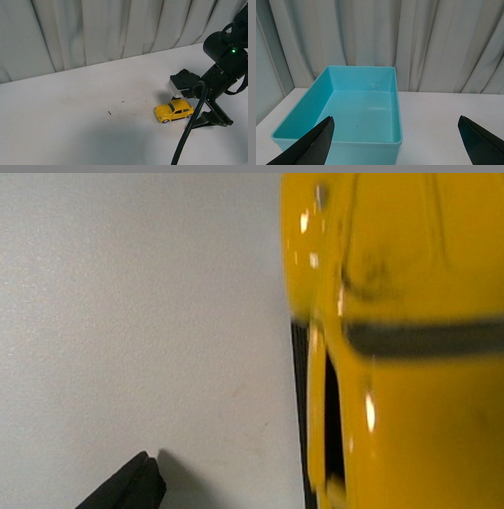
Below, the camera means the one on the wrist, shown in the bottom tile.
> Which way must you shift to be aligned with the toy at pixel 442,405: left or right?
Right
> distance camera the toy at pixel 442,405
68 mm
